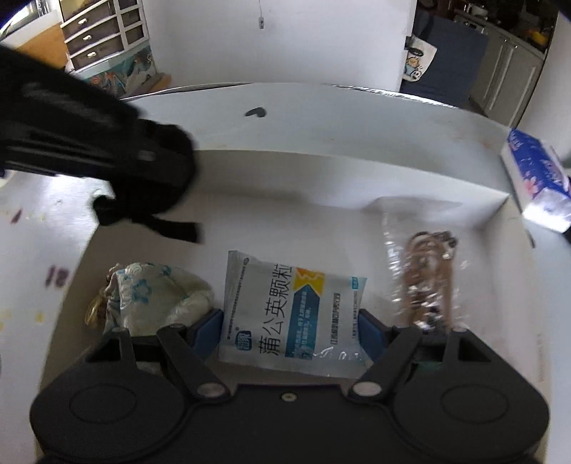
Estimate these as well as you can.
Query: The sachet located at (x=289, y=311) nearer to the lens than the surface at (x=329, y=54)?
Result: Yes.
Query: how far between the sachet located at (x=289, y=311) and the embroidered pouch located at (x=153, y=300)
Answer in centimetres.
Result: 7.6 centimetres.
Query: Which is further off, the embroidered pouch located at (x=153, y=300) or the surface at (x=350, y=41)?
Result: The surface at (x=350, y=41).
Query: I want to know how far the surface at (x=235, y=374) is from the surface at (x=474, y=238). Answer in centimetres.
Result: 22.1 centimetres.
